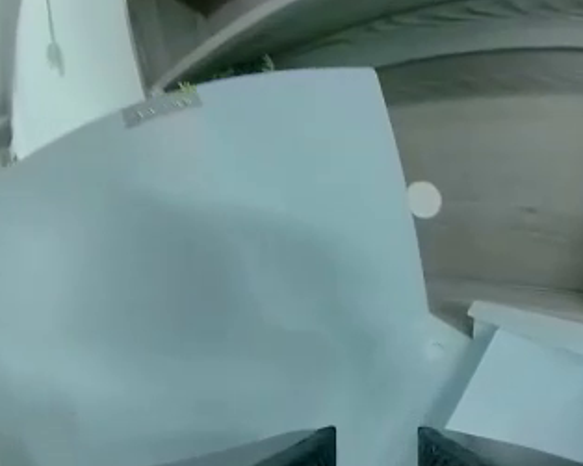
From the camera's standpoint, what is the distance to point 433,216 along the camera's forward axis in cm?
32.8

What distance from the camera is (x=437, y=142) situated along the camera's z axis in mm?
292

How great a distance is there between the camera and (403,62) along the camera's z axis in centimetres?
28.0

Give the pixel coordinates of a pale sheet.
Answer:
(582, 403)

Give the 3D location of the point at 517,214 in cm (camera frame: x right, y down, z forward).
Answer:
(25.0, -3.3, 25.4)

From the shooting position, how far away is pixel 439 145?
0.959 ft

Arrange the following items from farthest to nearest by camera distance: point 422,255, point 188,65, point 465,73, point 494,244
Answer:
point 422,255, point 188,65, point 494,244, point 465,73

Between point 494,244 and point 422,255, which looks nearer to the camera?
point 494,244

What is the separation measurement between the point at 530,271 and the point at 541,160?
13.9 centimetres

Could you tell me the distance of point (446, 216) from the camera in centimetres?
31.7

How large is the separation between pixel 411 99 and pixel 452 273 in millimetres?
230

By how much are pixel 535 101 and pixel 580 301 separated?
0.237 m

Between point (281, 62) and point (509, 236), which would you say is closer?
point (509, 236)

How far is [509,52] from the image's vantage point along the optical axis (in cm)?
20.5

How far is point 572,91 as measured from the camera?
0.175 metres

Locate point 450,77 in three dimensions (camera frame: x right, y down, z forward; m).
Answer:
(0.153, -0.174, 0.254)

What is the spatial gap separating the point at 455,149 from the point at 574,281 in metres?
0.220

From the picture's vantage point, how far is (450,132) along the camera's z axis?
0.278 m
